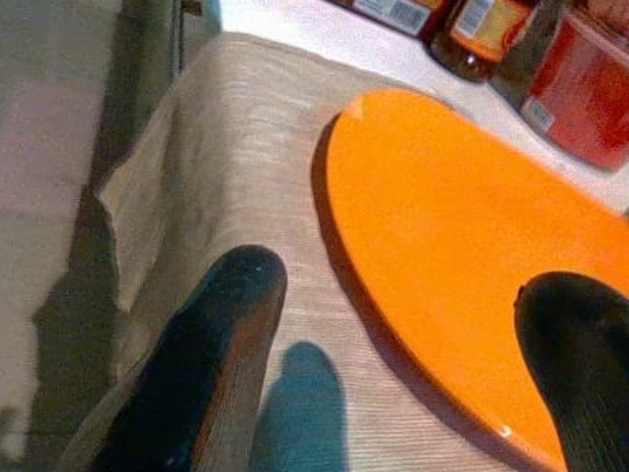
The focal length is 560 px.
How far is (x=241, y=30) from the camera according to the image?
14.70 inches

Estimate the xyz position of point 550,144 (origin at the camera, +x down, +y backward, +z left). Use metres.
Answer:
(-0.077, -0.462, -0.198)

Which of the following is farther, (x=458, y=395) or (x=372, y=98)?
(x=372, y=98)

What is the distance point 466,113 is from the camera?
0.45 metres

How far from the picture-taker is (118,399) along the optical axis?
0.216 feet

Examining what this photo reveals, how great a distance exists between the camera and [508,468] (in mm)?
183

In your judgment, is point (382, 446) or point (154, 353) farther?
point (382, 446)

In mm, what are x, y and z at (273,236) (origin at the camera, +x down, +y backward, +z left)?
(0, -221, 15)

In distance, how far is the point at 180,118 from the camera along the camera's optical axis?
329 millimetres

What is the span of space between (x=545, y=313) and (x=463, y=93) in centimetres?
41.0

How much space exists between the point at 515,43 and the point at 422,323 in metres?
0.35

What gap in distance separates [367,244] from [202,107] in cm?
14.1

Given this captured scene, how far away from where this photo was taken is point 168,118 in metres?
0.35

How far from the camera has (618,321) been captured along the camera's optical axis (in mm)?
76

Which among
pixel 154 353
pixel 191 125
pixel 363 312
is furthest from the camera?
pixel 191 125

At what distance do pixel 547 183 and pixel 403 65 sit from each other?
0.17m

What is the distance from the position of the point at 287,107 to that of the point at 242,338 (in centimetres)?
24.0

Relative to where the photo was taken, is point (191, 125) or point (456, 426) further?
point (191, 125)

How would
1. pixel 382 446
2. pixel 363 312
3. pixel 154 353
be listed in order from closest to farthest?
pixel 154 353 < pixel 382 446 < pixel 363 312

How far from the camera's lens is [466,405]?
174mm

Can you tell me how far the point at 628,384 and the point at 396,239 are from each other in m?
0.17

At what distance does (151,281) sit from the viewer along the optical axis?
294 millimetres

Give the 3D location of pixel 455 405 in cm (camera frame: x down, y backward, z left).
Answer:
(5.9, -19.3, -4.9)
